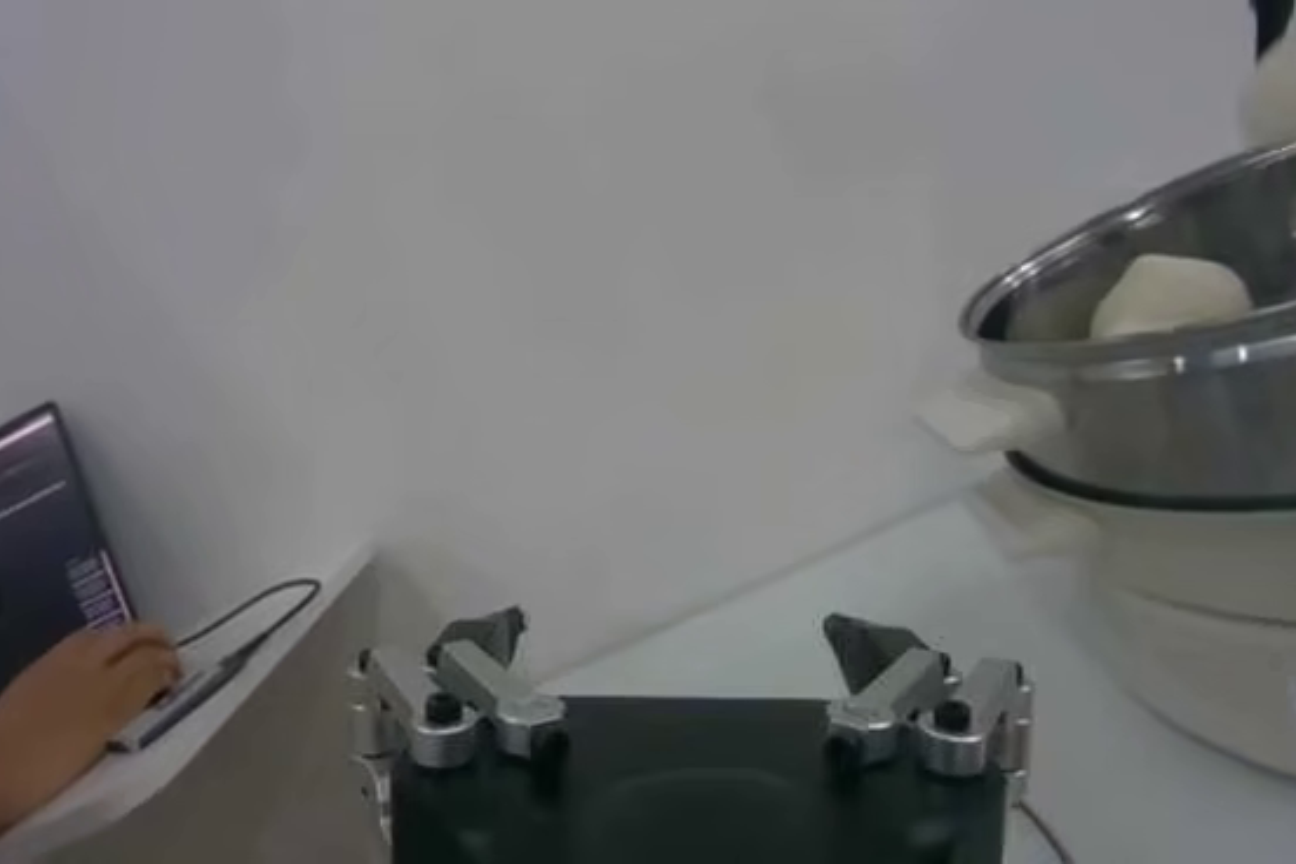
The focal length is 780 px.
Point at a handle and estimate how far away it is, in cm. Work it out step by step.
Location: (989, 414)
Edges: (916, 412), (1060, 412)
Size in pixels = 1060 - 916 = 144 px
Actual size ≈ 7.2 cm
Depth = focal length * actual size / size in pixels = 780 * 7.2 / 144 = 39.0 cm
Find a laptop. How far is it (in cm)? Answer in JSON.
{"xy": [3, 564], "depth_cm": 72.0}
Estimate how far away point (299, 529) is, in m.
0.75
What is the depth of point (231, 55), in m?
0.64
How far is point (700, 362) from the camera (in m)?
0.69
